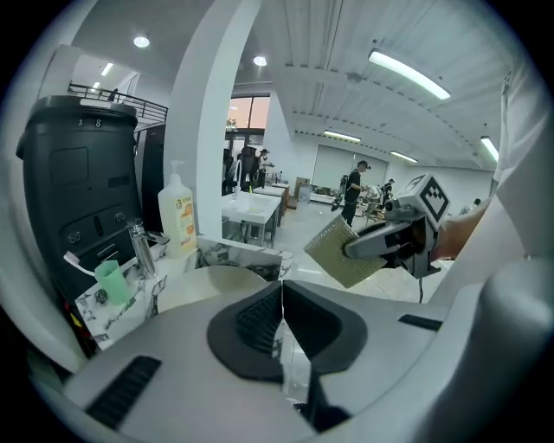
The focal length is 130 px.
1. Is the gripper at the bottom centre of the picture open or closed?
Closed, or nearly so
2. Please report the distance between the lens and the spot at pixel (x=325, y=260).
204 millimetres
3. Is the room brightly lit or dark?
Brightly lit
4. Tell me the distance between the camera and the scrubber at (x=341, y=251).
192 millimetres
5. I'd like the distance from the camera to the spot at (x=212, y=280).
424 millimetres
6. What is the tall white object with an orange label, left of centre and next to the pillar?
A pump bottle
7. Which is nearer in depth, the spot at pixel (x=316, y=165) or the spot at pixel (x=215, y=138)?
The spot at pixel (x=215, y=138)
